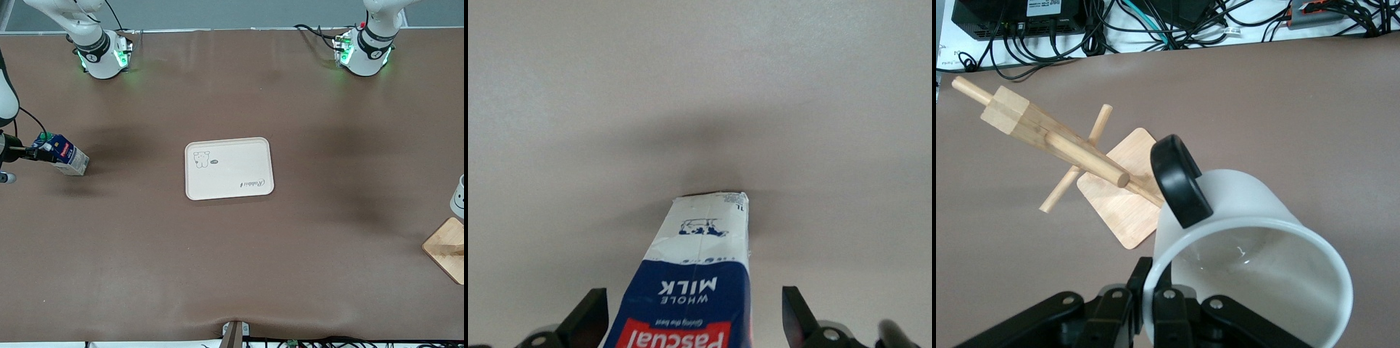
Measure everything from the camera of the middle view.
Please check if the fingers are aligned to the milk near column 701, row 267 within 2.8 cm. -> Yes.
